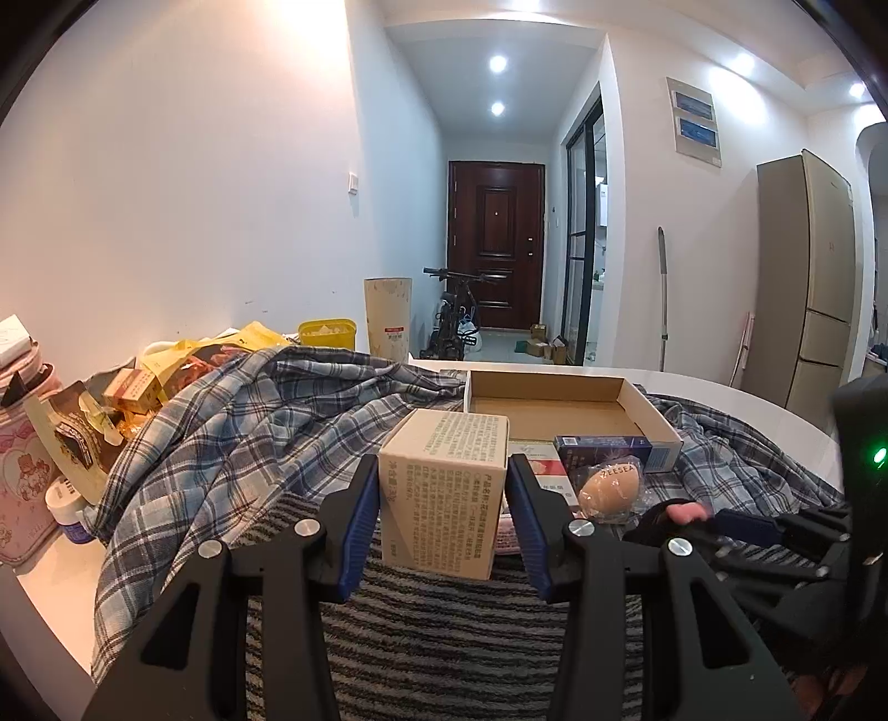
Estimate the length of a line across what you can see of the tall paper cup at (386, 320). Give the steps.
True size ≈ 7.2 cm
Opposite edges: (367, 320), (409, 320)
Size in pixels = 409 - 367 = 42 px
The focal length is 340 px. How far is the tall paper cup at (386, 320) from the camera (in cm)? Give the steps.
Depth = focal length * true size / size in pixels = 340 * 7.2 / 42 = 58.3 cm
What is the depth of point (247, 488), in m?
0.262
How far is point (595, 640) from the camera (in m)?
0.040
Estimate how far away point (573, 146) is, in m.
2.525
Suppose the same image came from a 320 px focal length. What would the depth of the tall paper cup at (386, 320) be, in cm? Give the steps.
Depth = focal length * true size / size in pixels = 320 * 7.2 / 42 = 54.9 cm
